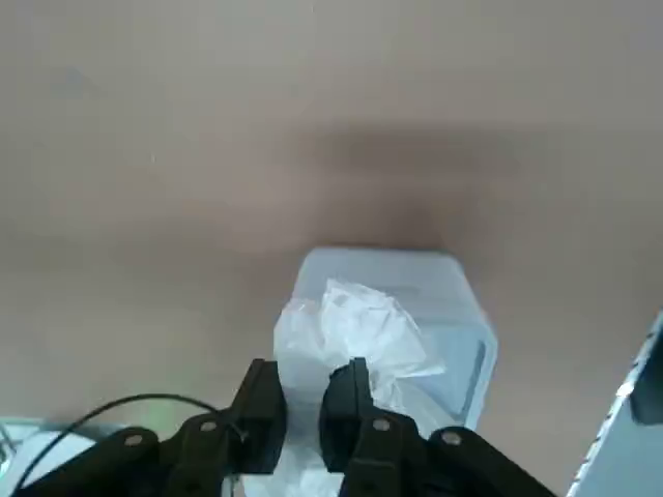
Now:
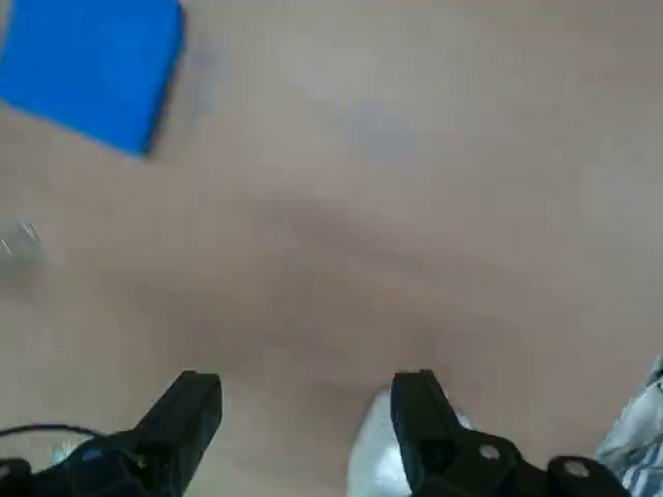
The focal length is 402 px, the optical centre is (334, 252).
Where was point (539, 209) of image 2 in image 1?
out of view
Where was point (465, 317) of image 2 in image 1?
[398, 88]
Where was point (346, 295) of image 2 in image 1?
[193, 118]
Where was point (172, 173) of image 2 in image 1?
out of view
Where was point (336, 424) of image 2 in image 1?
[273, 317]
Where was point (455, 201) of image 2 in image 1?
out of view
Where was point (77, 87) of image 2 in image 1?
out of view
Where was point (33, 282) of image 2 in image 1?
out of view
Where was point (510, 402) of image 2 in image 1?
[521, 215]
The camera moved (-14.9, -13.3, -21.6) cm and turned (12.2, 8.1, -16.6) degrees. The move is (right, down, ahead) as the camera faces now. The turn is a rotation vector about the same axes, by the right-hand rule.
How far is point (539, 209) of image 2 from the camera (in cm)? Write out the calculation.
In image 1: out of view, so can't triangulate
Depth ≈ 50.3 cm
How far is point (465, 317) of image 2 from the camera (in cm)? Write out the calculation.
In image 1: (398, 88)
Lens distortion: small
Corrected for the turn = (398, 88) rotated by (-12.2, -8.1, 16.6) degrees = (368, 197)
Shift in y = 197 − 317 = -120 px
Pixels from centre = 197 − 252 = -55 px
Depth = (focal length × move down − pixels from centre × move ahead) / shift = (402 × (-13.3) − (-55) × (-21.6)) / (-120) = (-5346.6 − 1188) / (-120) = -6534.6 / (-120) = 54.5 cm
